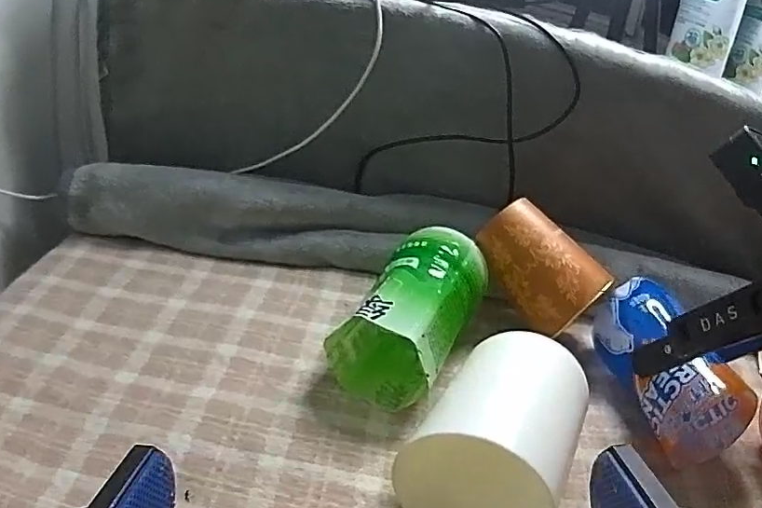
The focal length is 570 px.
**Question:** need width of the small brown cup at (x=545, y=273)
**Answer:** 5.7 centimeters.

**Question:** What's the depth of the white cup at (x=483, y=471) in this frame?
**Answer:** 22.0 centimeters.

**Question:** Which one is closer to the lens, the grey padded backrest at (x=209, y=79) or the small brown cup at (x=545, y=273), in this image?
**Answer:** The small brown cup.

